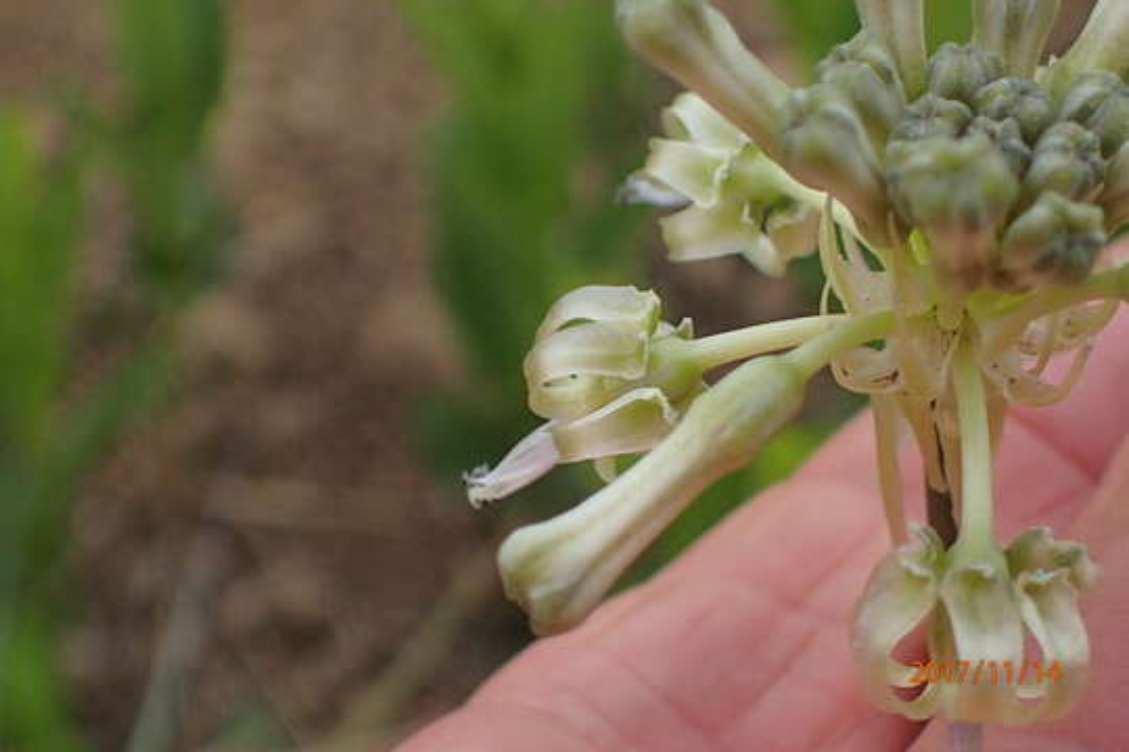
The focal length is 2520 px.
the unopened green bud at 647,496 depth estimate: 5.1 inches
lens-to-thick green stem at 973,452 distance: 5.2 inches
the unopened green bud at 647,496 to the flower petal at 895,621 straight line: 0.6 inches
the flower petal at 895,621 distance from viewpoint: 5.1 inches
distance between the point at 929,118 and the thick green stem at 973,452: 0.7 inches
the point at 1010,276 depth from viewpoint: 5.1 inches
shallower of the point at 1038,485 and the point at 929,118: The point at 929,118
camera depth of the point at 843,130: 5.1 inches
